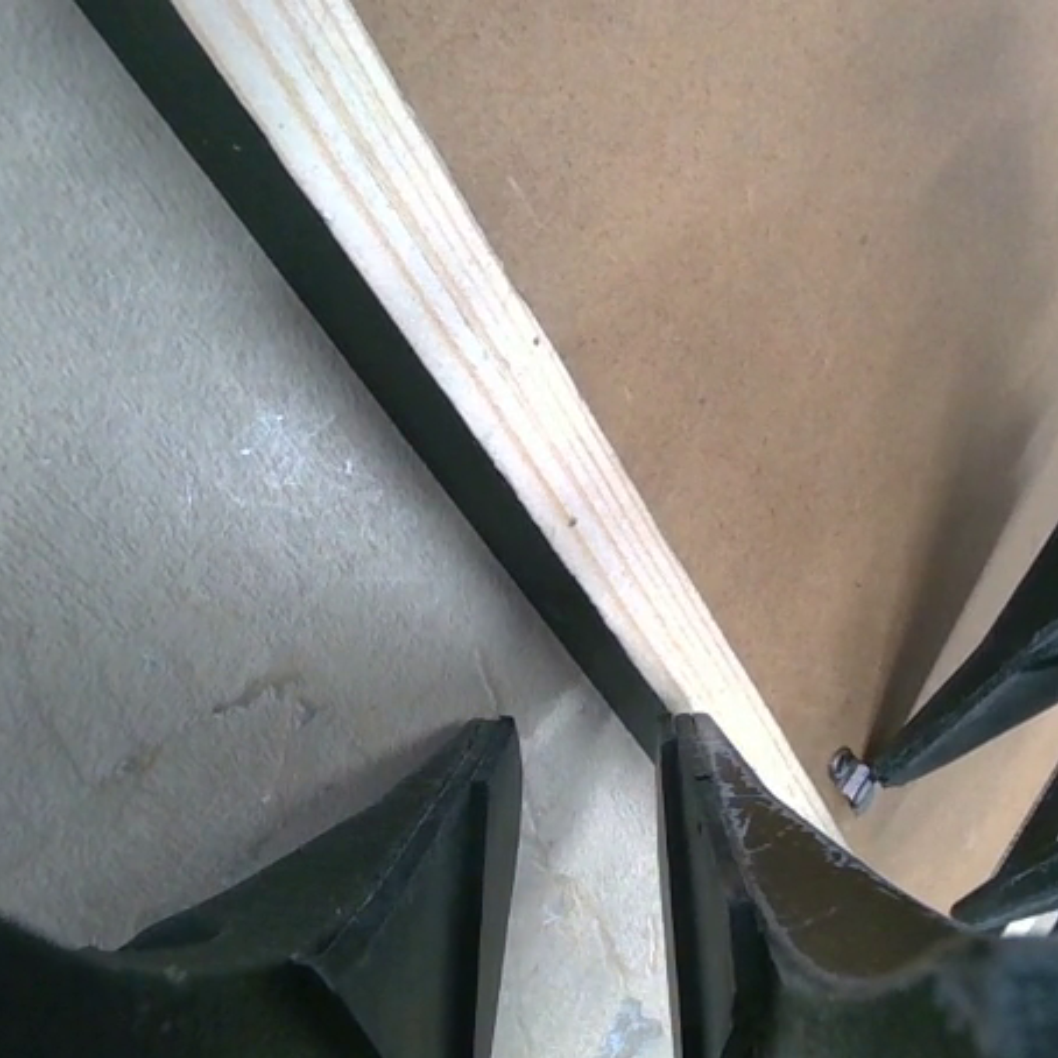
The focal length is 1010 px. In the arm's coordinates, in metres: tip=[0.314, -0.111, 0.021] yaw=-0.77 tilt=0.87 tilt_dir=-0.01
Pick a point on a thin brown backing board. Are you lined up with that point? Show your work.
Thin brown backing board: pixel (851, 215)
Spot straight below the gripper: (541, 711)
Gap right in the image ≈ 0.057 m
Gap up in the image ≈ 0.076 m
Image right, in the arm's axes = (cos(yaw), sin(yaw)) = (cos(-0.77), sin(-0.77)) = (0.718, -0.696)
Image up, in the arm's axes = (-sin(yaw), cos(yaw)) = (0.696, 0.718)
Move = gap right × image right + gap up × image up = 0.057 × (0.718, -0.696) + 0.076 × (0.696, 0.718) = (0.094, 0.015) m
Goal = tip + move = (0.314, -0.111) + (0.094, 0.015) = (0.408, -0.096) m
Distance to move = √(0.094² + 0.015²) = 0.095 m
Lined up (within 0.02 m)? 0.095 ≥ 0.02, so no
